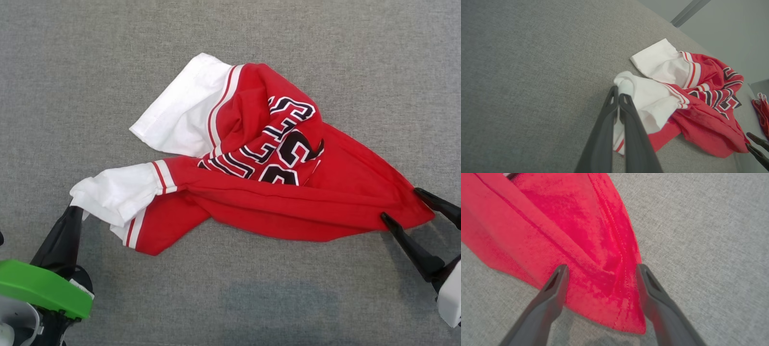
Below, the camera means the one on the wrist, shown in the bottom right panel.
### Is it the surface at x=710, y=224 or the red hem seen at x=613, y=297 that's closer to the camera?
the red hem seen at x=613, y=297

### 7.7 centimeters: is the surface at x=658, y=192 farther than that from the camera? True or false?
true

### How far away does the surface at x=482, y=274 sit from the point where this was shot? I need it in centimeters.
The camera is 12.7 centimeters from the surface at x=482, y=274.

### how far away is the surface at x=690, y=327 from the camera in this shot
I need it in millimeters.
Around 69 millimeters.

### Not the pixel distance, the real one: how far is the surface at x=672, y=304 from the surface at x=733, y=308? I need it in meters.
approx 0.072 meters

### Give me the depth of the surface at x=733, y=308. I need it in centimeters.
12.3 centimeters or so.

